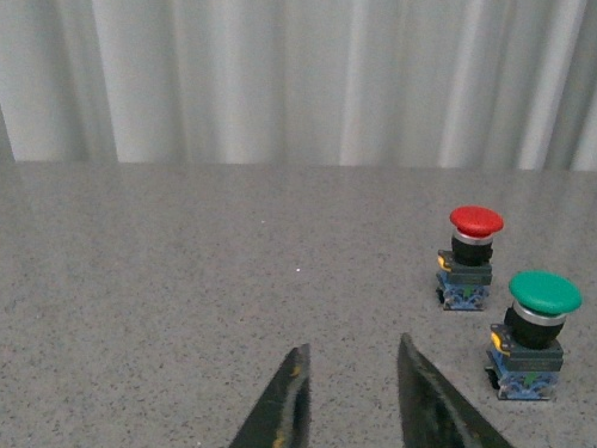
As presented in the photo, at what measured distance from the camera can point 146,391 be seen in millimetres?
290

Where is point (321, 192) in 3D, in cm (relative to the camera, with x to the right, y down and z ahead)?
(2.9, -3.8, 59.5)

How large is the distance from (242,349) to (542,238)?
336 mm

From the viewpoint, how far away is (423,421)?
3.10 inches

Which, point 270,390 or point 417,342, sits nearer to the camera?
point 270,390

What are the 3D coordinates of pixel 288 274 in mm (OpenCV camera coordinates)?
(-9, 44, 417)

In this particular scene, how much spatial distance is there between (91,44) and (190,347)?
0.486 m

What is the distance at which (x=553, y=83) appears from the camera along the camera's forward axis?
2.061 feet

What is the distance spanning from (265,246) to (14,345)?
0.224 meters

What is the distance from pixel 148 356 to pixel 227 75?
426 millimetres

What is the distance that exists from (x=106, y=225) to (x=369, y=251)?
0.913 feet

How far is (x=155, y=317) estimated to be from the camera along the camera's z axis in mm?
360

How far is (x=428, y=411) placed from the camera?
0.252 ft

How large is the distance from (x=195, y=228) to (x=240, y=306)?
6.04 inches

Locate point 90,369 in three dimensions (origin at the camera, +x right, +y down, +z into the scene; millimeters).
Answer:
(-137, 96, 307)

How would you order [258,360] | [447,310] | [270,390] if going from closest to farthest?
[270,390], [258,360], [447,310]

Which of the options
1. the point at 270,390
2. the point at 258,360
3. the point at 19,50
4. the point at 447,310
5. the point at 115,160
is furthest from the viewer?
the point at 115,160

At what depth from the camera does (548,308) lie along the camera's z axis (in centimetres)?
25.0

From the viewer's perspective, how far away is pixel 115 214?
532 mm

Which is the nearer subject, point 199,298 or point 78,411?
point 78,411

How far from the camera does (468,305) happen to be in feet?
1.205

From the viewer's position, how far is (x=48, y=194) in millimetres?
587

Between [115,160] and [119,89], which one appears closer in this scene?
[119,89]
